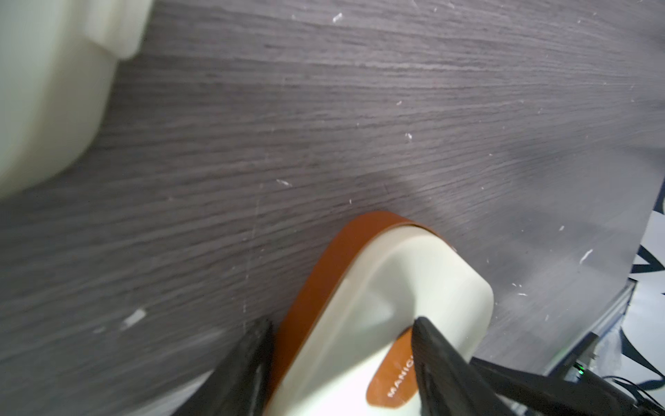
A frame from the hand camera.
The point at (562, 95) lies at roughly 16 centimetres from the camera.
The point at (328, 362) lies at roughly 8 centimetres from the camera.
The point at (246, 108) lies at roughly 7 centimetres from the camera.
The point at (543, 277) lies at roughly 23 centimetres from the camera.
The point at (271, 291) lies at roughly 9 centimetres from the camera.
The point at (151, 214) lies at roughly 7 centimetres from the camera.
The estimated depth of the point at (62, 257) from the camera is 6 centimetres.
